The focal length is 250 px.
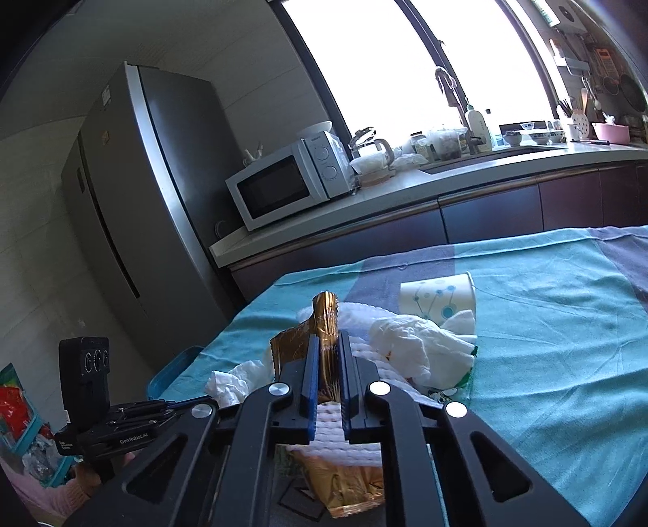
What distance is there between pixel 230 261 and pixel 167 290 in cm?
31.1

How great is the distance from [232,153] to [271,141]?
0.206 metres

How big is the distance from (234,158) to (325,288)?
3.294ft

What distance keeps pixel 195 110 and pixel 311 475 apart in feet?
4.250

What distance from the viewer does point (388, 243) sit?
673mm

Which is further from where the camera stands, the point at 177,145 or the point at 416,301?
the point at 177,145

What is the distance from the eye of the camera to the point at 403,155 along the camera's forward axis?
997mm

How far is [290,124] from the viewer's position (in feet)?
3.434

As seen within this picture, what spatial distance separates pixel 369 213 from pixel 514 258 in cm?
42.7

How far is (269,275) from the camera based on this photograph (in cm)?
80.9

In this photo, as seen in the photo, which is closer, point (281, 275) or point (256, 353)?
point (256, 353)

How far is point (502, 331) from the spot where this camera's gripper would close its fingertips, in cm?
18.8

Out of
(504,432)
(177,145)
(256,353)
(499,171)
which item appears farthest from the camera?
(177,145)

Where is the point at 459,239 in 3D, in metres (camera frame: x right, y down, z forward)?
(0.372, -0.114, 0.615)

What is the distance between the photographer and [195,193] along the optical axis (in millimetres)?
800

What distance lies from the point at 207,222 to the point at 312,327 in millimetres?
868

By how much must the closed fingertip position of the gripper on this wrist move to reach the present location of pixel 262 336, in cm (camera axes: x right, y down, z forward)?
(-10.1, 5.1, 24.9)

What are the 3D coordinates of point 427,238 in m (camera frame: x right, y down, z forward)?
(0.279, -0.117, 0.638)

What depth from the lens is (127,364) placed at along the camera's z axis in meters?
1.085

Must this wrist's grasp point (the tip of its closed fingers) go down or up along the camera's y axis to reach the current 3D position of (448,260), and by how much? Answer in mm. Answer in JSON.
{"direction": "up", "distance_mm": 69}

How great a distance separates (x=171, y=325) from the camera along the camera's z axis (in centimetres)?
93.4

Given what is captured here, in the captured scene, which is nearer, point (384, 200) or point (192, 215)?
point (384, 200)

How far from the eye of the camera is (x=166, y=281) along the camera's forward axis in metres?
0.816

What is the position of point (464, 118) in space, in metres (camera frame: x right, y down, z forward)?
(0.624, -0.728, 0.815)

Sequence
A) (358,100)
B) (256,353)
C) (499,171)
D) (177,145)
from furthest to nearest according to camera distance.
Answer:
(358,100), (177,145), (499,171), (256,353)

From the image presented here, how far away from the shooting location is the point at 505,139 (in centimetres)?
81.7

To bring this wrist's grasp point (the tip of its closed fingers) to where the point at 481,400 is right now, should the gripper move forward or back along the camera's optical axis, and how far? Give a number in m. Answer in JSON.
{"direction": "forward", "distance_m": 0.022}
